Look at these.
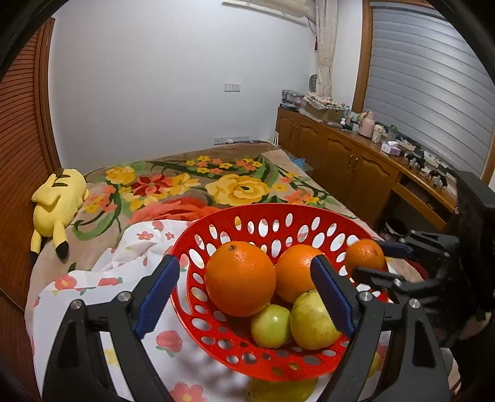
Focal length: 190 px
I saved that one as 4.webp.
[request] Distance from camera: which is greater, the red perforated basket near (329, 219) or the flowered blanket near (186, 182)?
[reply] the flowered blanket
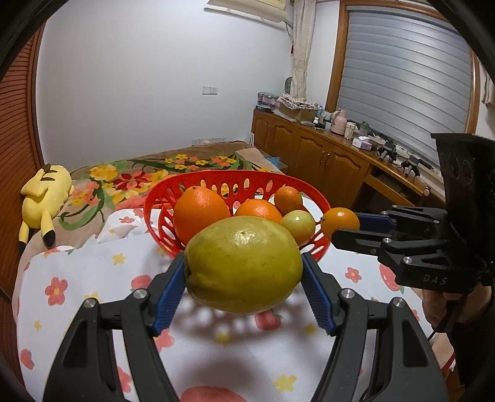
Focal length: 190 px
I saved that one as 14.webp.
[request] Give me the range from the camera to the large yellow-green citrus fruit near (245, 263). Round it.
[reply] about 8cm
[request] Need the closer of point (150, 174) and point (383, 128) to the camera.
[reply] point (150, 174)
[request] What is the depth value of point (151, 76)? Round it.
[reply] about 135cm
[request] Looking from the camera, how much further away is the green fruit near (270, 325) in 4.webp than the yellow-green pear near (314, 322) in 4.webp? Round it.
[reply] about 3cm
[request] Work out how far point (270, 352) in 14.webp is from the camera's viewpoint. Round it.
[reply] about 17cm
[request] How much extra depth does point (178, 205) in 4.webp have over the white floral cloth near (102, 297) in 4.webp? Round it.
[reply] about 61cm
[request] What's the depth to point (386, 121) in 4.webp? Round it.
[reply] about 127cm
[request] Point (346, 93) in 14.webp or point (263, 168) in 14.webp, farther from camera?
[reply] point (346, 93) in 14.webp
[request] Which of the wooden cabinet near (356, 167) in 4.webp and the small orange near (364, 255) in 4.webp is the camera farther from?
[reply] the wooden cabinet
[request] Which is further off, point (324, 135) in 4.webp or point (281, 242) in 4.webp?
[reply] point (324, 135) in 4.webp
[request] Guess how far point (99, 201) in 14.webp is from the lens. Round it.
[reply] about 74cm
